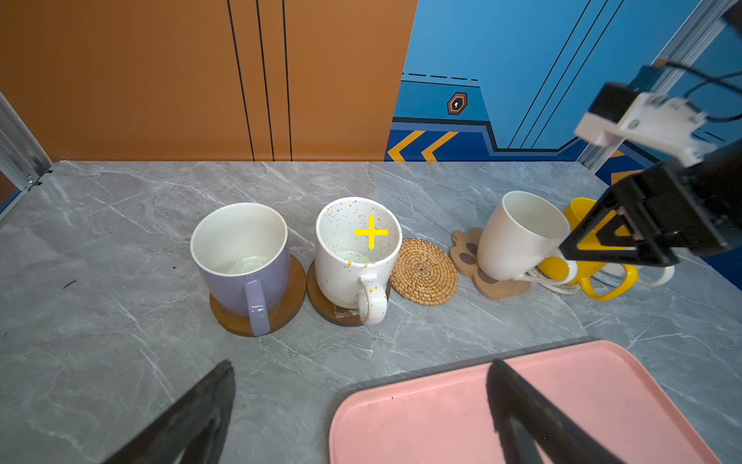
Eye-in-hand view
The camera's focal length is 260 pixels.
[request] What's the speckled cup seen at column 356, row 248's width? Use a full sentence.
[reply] Width-wise, the speckled cup seen at column 356, row 248 comes in at 7.8 cm.
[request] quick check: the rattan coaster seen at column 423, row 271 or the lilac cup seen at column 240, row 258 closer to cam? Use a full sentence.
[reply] Depth-wise, of the rattan coaster seen at column 423, row 271 and the lilac cup seen at column 240, row 258, the nearer is the lilac cup.
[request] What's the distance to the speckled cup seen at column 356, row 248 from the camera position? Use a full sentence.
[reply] From the viewpoint of this photo, the speckled cup seen at column 356, row 248 is 34.8 cm away.
